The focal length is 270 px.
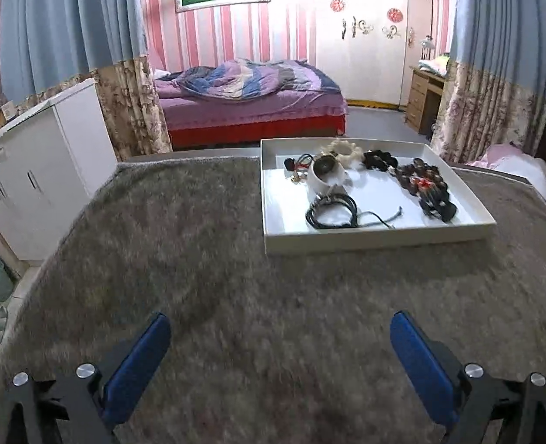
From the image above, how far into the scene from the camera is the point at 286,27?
3055 mm

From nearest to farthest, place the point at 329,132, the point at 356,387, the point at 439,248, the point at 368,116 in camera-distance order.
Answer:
the point at 356,387 < the point at 439,248 < the point at 329,132 < the point at 368,116

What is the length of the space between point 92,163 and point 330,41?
3143mm

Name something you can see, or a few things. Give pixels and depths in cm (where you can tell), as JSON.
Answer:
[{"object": "bed", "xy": [248, 92], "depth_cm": 198.5}, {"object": "white cabinet", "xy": [40, 166]}, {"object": "white bangle", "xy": [324, 173]}, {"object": "brown bead bracelet", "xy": [419, 177]}, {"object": "shaggy grey rug", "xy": [192, 266], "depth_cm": 29.1}, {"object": "black braided bracelet", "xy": [330, 216]}]

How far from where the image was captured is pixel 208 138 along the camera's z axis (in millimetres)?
2218

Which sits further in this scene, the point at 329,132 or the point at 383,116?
the point at 383,116

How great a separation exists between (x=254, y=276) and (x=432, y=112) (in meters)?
3.078

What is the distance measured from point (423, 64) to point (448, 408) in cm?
316.6

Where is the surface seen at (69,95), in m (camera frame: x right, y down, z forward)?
(-0.817, -0.523, 0.761)

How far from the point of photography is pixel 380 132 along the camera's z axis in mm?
2596

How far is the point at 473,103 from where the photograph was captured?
1.222 m

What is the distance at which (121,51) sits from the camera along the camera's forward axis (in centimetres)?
106.5

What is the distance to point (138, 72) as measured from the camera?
115.0cm

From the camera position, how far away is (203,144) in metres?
2.261

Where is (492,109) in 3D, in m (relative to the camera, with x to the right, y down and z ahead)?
(1.425, -0.774, 1.208)

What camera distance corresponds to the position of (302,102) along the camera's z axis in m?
2.008

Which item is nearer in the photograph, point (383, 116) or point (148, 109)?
point (148, 109)

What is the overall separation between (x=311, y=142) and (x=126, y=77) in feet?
4.268
